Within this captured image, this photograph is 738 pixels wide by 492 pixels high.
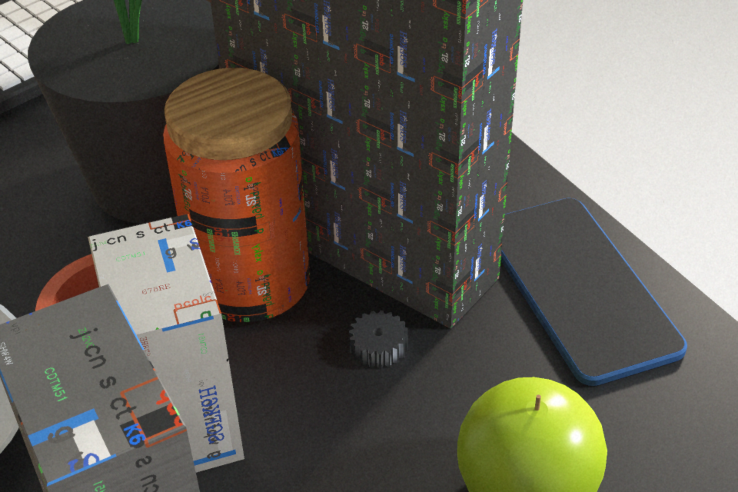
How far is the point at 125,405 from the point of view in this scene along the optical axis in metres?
0.477

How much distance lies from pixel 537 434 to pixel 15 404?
260 mm

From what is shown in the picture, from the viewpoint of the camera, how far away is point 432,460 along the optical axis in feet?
2.167

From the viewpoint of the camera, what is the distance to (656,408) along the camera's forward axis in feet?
2.247

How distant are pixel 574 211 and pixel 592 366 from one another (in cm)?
14.3

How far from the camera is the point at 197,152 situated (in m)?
0.645

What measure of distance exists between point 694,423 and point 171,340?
12.43 inches

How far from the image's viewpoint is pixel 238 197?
66.1 cm

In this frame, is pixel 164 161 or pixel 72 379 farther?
pixel 164 161

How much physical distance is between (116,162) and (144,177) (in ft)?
0.073

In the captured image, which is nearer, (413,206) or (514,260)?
(413,206)

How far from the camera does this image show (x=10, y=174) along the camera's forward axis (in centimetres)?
85.5

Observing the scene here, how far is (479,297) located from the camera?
2.466 feet

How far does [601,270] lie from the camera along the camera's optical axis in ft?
2.489

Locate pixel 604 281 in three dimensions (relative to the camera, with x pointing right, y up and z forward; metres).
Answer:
(0.156, -0.024, 0.751)

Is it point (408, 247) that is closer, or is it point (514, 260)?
point (408, 247)

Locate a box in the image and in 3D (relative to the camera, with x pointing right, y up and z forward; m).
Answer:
(176, 327), at (-0.097, -0.041, 0.573)

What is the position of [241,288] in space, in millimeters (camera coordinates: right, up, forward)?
(-80, -27, 713)

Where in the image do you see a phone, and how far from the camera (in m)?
(586,294), 0.743 m
